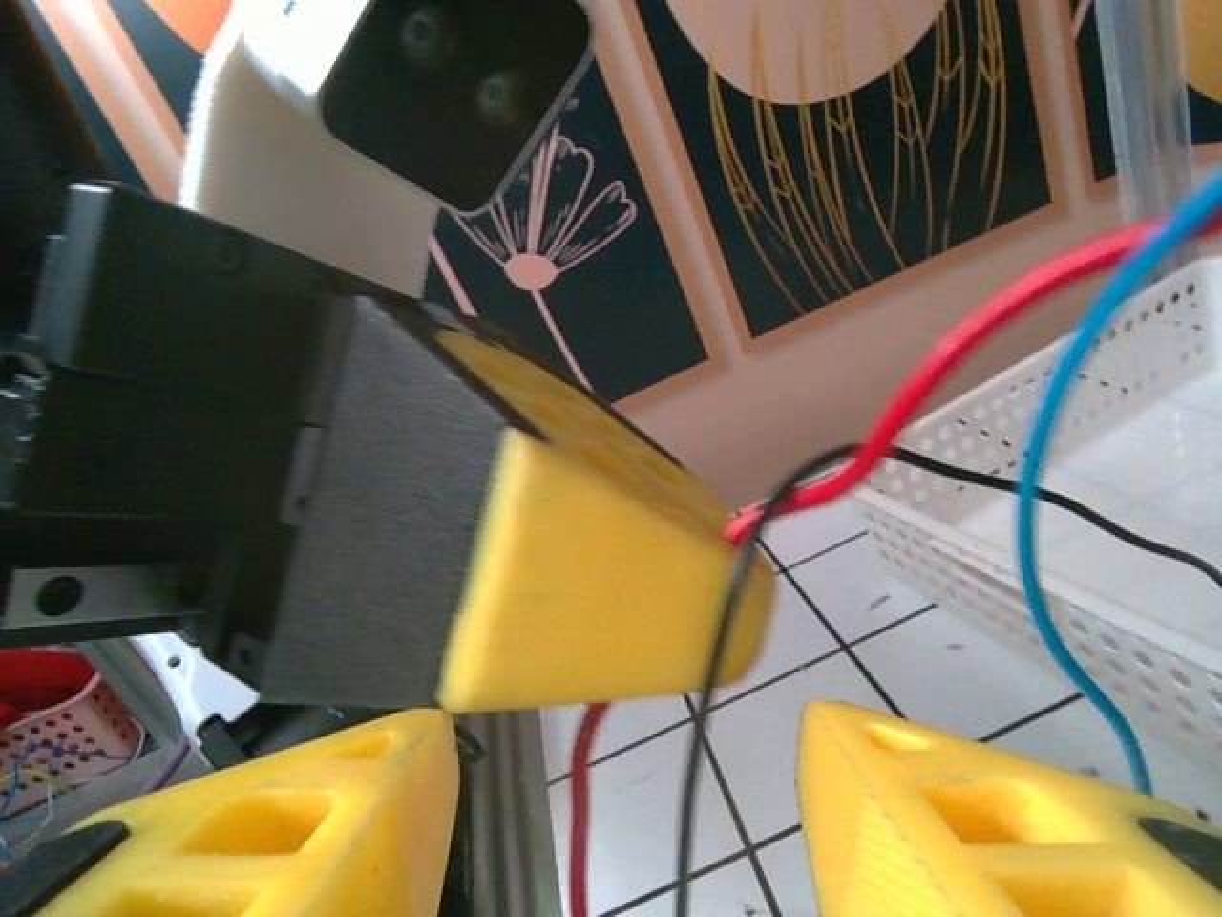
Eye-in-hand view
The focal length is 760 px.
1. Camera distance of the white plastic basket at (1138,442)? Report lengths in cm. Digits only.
50.8
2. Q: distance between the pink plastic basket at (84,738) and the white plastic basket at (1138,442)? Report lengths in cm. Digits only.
87.4
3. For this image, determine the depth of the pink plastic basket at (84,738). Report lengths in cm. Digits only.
65.7
